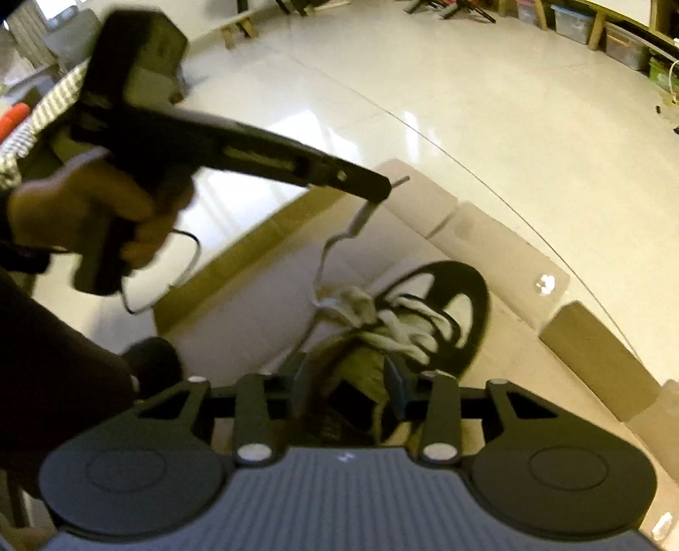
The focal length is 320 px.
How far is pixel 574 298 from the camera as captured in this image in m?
0.269

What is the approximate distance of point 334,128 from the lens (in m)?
0.514

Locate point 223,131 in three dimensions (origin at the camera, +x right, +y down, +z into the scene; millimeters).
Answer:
(-54, -65, 115)

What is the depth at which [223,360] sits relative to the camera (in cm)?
31.4

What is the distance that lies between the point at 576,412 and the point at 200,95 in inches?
49.13

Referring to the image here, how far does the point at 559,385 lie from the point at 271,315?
0.977ft

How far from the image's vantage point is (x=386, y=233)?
1.176ft

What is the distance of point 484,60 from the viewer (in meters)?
0.603

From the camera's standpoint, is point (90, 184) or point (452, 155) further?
point (452, 155)

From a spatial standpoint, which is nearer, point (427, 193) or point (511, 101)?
point (427, 193)

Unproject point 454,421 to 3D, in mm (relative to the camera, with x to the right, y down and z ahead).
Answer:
(25, 33, 68)

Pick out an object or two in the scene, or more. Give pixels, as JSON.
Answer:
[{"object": "white shoelace", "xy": [360, 221]}, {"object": "shoe", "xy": [407, 323]}, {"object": "thin black cable", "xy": [199, 244]}]

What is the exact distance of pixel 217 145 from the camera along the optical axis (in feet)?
0.385

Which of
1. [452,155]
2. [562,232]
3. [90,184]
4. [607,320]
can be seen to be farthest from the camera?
[452,155]

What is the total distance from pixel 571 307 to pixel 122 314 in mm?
560

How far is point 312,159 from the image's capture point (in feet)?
0.460

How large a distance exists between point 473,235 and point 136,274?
19.36 inches

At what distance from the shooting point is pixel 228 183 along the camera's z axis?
0.491 metres
